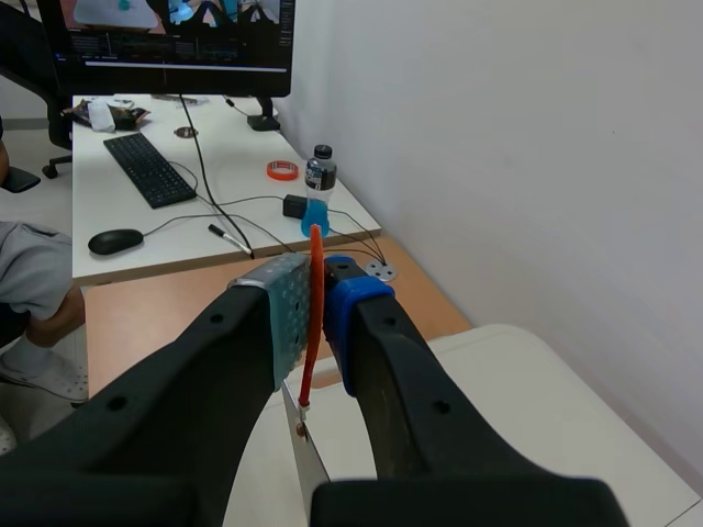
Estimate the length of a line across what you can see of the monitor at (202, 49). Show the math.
True size ≈ 61.4 cm
Endpoints: (48, 49), (292, 49)
Size in the image = 292 − 48 = 244 px
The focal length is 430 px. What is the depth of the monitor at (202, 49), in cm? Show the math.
Distance = focal length × true size ÷ size in the image = 430 × 61.4 ÷ 244 = 108.2 cm
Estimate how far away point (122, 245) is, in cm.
90.9
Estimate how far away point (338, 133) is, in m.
1.29
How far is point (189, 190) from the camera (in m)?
1.11
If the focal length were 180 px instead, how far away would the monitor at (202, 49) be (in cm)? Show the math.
Distance = focal length × true size ÷ size in the image = 180 × 61.4 ÷ 244 = 45.3 cm
